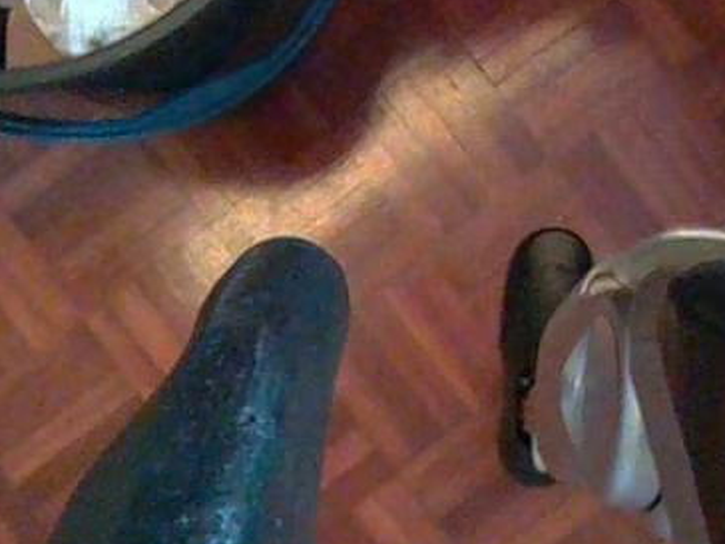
**what is distance of pixel (423, 401) to the camera**
Its depth is about 63.7 cm.

**Where along the depth axis is pixel (140, 349), counting from the camera?**
Looks like 65.9 cm.

**Give the depth of pixel (311, 114) relative to the camera.**
Roughly 64.4 cm from the viewpoint.

**Tell me the distance between the camera and pixel (76, 244).**
About 66.5 cm from the camera.

**How much is the distance from pixel (311, 114) to pixel (423, 401)?**
The distance is about 24.5 cm.

